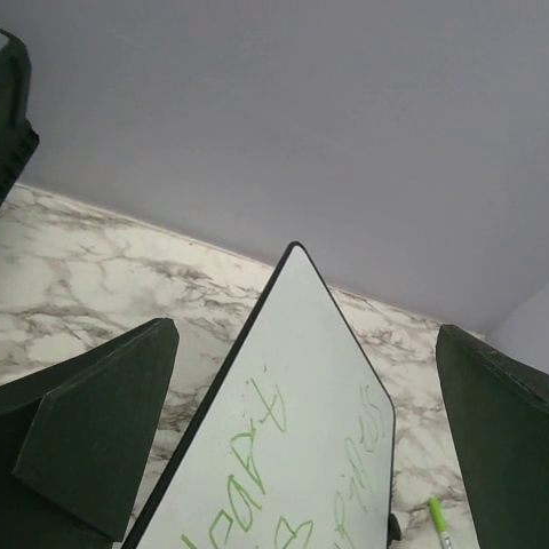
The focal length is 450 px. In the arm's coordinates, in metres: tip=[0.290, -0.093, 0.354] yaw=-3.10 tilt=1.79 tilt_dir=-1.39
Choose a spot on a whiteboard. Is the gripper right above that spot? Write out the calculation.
Whiteboard: at (283, 462)
Where the gripper would land: (145, 537)
Offset right in the image ≈ 0.096 m
Offset up in the image ≈ 0.098 m
Image right, in the arm's axes = (cos(yaw), sin(yaw)) = (cos(-3.10), sin(-3.10)) = (-0.999, -0.042)
Image up, in the arm's axes = (-sin(yaw), cos(yaw)) = (0.042, -0.999)
Move = offset right × image right + offset up × image up = 0.096 × (-0.999, -0.042) + 0.098 × (0.042, -0.999) = (-0.092, -0.102) m
New position = tip + move = (0.290, -0.093) + (-0.092, -0.102) = (0.198, -0.195) m
Distance to move = √((-0.092)² + (-0.102)²) = 0.137 m
Lined up (within 0.02 m)? 0.137 ≥ 0.02, so no
